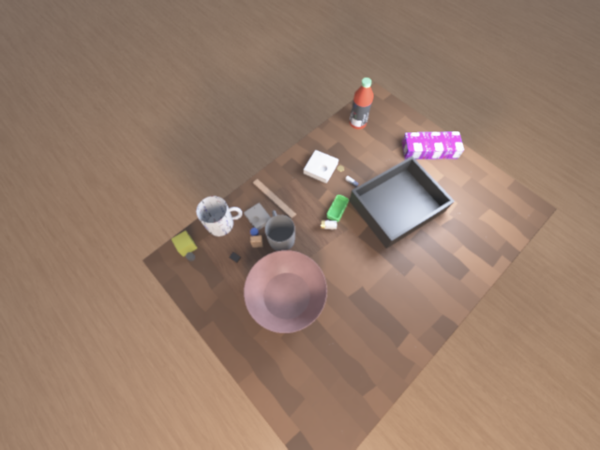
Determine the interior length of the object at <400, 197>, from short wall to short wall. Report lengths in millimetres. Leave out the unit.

237

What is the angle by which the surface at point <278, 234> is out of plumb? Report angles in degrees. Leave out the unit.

89

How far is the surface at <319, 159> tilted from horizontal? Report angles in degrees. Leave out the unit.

1

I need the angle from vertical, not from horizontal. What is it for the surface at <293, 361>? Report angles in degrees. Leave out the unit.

90

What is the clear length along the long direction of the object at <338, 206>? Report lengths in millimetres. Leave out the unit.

84

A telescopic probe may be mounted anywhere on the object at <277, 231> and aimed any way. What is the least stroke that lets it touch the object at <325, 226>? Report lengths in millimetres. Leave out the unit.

91

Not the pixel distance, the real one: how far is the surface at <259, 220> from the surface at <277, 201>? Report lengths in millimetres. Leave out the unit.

100

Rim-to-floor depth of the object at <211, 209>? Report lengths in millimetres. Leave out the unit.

104

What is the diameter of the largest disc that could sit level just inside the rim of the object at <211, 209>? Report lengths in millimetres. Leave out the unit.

92

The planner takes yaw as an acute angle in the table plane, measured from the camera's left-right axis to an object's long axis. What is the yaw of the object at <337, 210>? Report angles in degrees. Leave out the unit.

63

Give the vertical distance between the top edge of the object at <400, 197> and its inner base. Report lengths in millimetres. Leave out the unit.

65

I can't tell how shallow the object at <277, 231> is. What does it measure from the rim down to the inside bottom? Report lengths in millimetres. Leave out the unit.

84

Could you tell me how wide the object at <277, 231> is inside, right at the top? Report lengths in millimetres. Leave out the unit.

88

